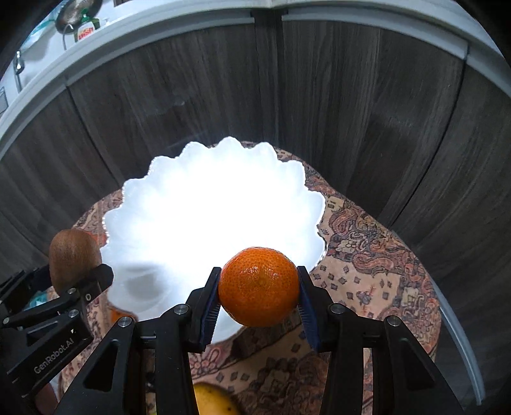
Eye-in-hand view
A gripper closing on the small glossy orange mandarin needs an opening of about 4.1 cm.
Going straight from the white scalloped bowl near (203, 205) to the small glossy orange mandarin near (259, 284) covers 22.5 cm.
